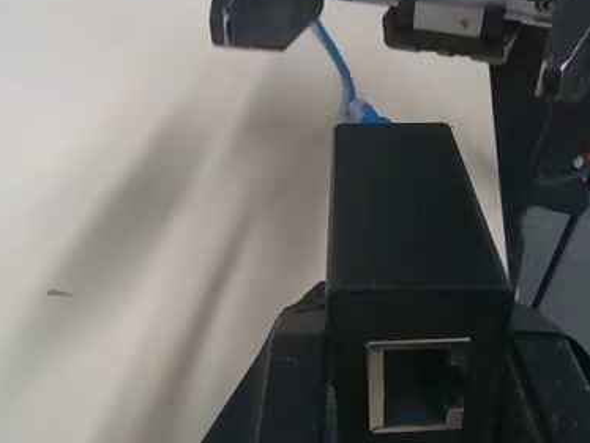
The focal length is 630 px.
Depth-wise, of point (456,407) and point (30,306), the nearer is point (456,407).
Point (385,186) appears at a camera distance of 0.090 m.
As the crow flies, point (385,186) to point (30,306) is 0.142 m.
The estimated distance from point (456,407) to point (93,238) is 0.176 m.
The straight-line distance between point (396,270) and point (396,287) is 0.003 m.
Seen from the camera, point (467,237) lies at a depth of 0.077 m.
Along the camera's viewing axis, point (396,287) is 0.068 m out.
